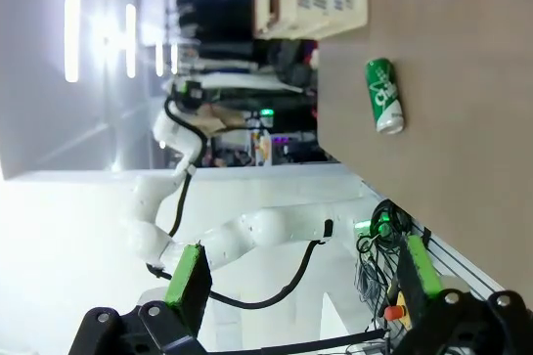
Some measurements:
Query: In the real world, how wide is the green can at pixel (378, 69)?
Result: 2.0 in
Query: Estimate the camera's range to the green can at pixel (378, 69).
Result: 25.1 in
